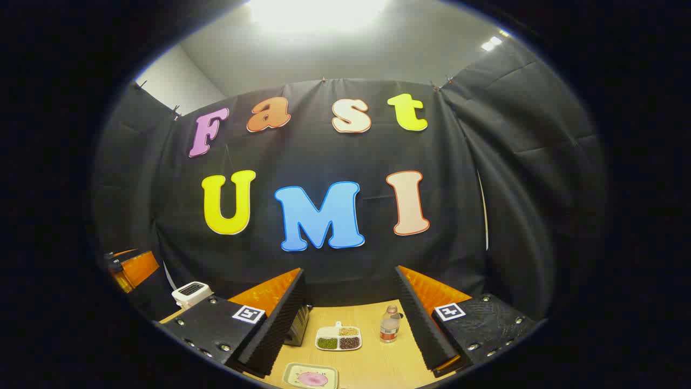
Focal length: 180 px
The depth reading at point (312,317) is 570 mm.
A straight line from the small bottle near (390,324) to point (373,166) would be 669 mm long.
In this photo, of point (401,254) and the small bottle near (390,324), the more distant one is point (401,254).
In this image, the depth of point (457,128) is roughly 695 mm.
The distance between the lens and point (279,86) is 743 mm.
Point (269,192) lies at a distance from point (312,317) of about 650 mm.
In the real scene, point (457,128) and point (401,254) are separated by 770 mm, point to point.
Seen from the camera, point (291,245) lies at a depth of 647 mm.
